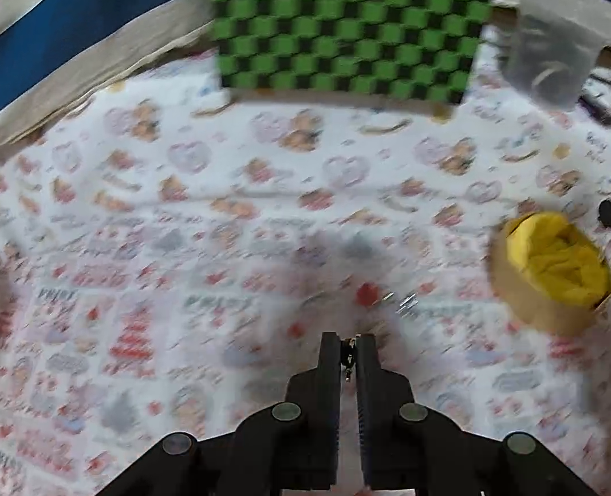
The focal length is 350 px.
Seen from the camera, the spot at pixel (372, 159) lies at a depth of 27.9 cm.
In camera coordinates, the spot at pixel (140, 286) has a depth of 27.6 cm.
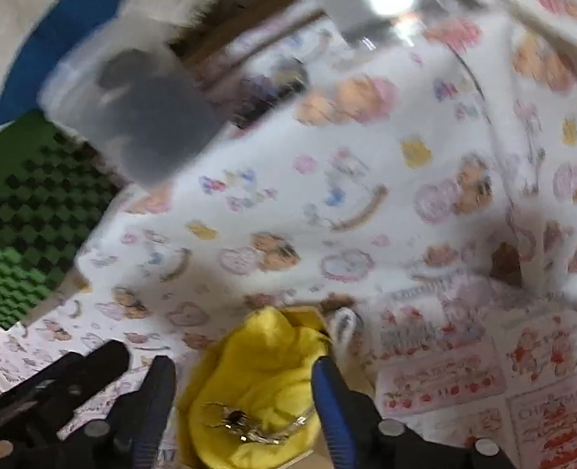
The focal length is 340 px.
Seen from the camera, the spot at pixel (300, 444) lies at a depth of 14.2 cm.
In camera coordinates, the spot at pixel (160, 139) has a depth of 19.2 cm.
